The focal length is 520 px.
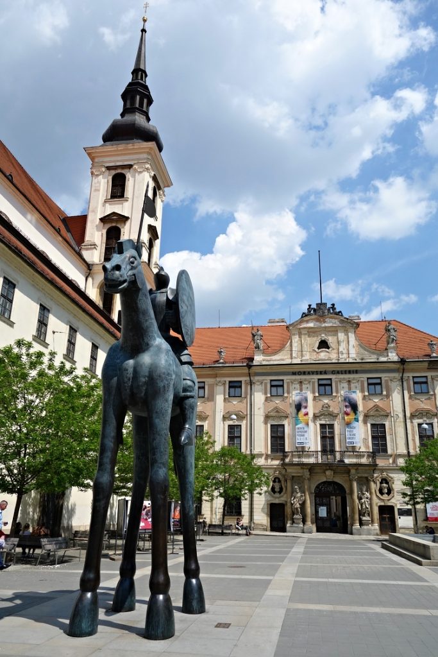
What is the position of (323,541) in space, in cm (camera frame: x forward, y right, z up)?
(3088, 626, -1274)

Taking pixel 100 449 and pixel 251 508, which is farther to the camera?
pixel 251 508

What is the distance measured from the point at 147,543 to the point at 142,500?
18251 mm

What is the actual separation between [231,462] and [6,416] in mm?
24541

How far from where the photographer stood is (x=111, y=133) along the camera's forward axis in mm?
45562

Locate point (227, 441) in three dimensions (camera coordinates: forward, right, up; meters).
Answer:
(42.59, 0.69, -9.36)

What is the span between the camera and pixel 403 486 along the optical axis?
36.8 meters

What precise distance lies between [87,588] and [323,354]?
38572 millimetres

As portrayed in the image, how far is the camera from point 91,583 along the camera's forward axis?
253 inches

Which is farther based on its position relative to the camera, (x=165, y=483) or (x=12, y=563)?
(x=12, y=563)

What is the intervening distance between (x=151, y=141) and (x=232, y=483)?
94.9 feet

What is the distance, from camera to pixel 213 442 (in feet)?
119

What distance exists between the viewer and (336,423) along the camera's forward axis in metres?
41.5

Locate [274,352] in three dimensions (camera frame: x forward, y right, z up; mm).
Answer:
(44438, 4812, -2074)

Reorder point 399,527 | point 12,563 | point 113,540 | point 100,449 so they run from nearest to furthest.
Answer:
point 100,449 < point 12,563 < point 113,540 < point 399,527

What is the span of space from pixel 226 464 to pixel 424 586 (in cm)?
2651

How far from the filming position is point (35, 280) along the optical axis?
76.7 feet

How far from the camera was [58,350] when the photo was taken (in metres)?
25.5

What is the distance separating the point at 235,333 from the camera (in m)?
51.2

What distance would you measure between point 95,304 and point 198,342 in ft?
64.0

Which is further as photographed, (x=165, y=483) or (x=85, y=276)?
(x=85, y=276)

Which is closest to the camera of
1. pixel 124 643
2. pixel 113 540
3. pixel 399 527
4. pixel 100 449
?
pixel 124 643

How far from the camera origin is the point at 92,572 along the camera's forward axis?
21.3 ft
